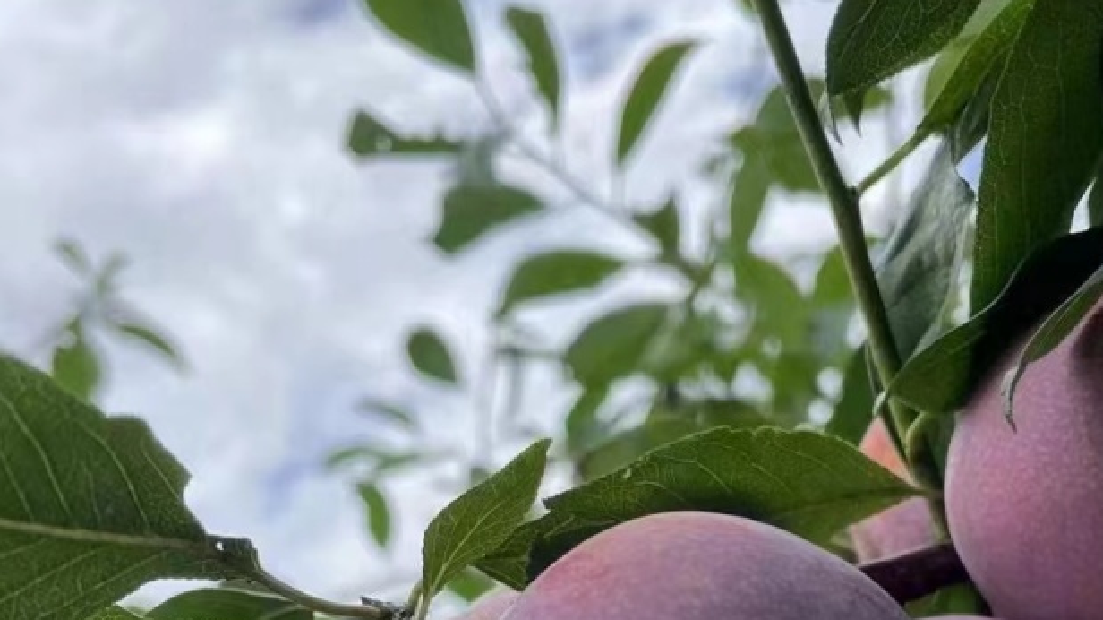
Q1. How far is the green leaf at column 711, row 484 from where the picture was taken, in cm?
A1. 26.2 cm.

